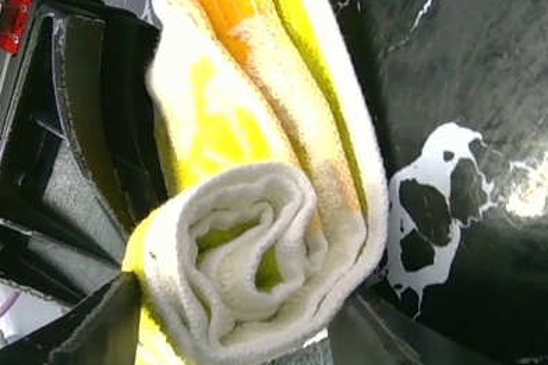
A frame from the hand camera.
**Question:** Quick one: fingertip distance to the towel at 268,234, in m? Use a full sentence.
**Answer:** From the fingertips, the distance to the towel at 268,234 comes to 0.025 meters.

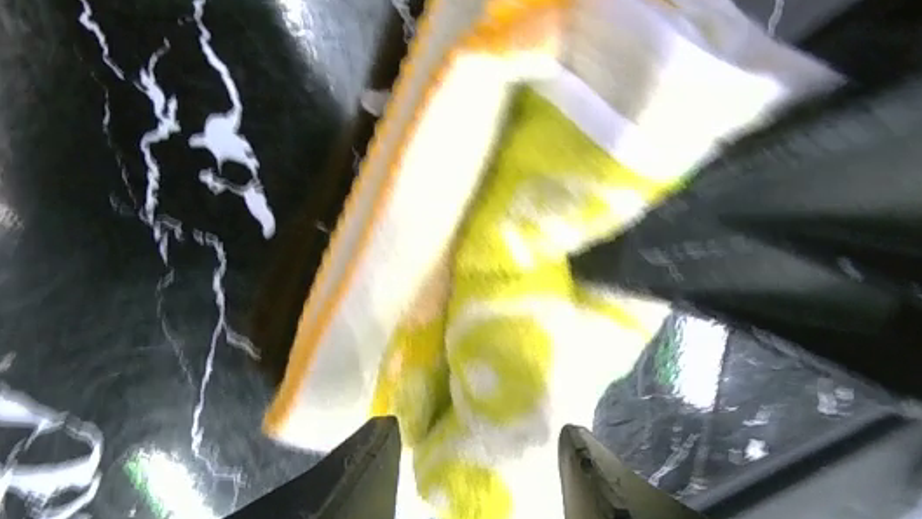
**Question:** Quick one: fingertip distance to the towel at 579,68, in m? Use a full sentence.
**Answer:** From the fingertips, the distance to the towel at 579,68 comes to 0.077 meters.

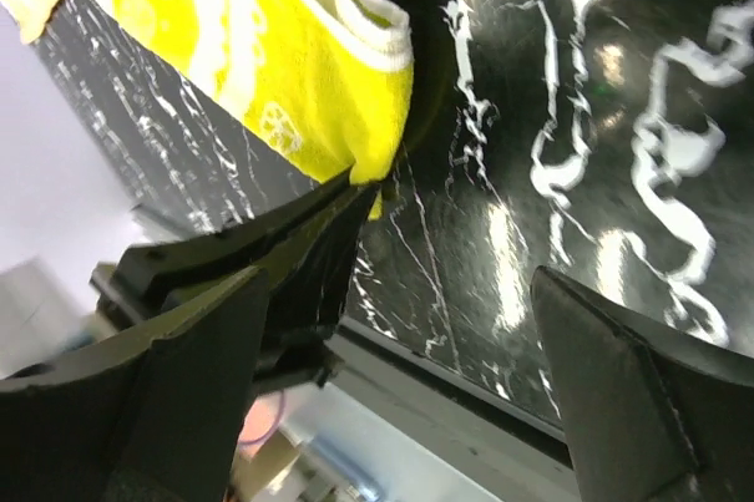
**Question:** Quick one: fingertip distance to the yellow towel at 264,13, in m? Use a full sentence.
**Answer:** From the fingertips, the distance to the yellow towel at 264,13 comes to 0.145 meters.

